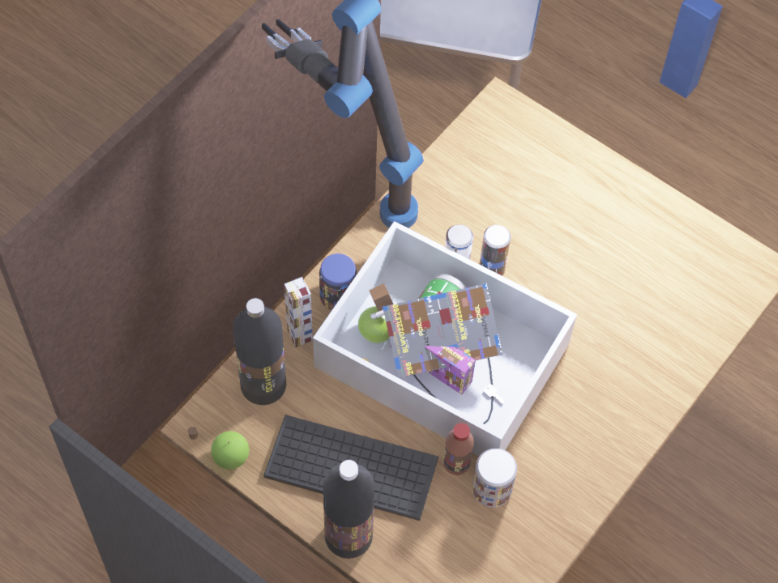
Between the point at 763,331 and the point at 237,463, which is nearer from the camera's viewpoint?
the point at 237,463

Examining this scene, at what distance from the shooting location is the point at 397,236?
3064 mm

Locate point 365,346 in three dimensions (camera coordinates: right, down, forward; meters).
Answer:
(-0.047, 0.108, 3.040)

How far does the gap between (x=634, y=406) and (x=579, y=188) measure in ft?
1.65

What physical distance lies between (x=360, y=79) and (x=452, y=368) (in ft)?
1.86

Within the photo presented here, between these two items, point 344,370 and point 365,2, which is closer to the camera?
point 365,2

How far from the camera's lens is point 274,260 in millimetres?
3835

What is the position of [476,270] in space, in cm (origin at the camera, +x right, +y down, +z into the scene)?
(16.7, -4.1, 300.3)

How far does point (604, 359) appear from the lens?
3.04 meters

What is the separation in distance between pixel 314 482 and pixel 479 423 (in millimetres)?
325

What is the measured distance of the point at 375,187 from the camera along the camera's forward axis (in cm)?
419.6

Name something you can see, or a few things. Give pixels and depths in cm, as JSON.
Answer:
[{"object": "keyboard", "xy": [331, 446], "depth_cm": 292.3}, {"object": "box", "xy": [298, 312], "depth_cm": 292.4}]

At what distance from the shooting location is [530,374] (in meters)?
3.02

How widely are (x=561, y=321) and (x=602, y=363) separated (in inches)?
5.14

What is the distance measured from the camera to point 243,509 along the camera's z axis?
373.4cm

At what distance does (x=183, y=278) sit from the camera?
3.45 m

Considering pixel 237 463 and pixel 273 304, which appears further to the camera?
pixel 273 304

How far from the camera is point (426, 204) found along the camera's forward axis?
10.531ft
